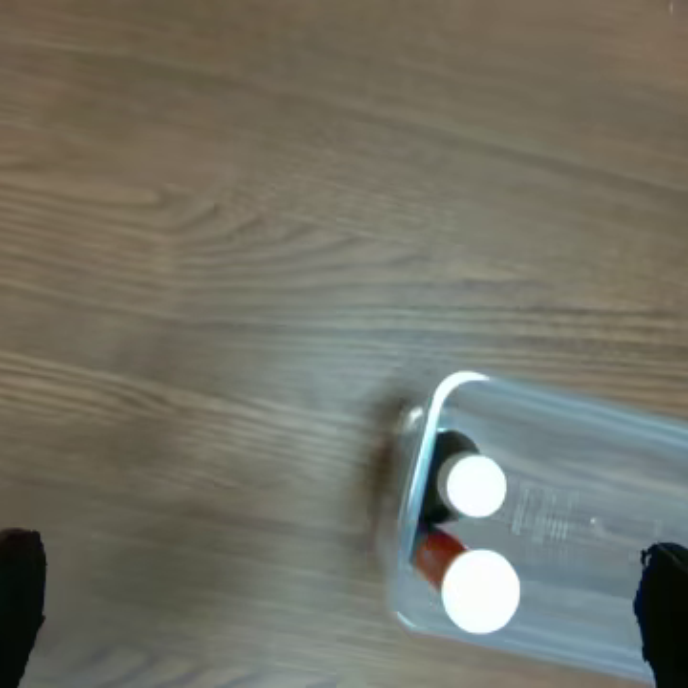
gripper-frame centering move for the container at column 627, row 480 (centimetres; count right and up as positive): [+20.0, -20.1]
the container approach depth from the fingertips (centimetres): 27.4
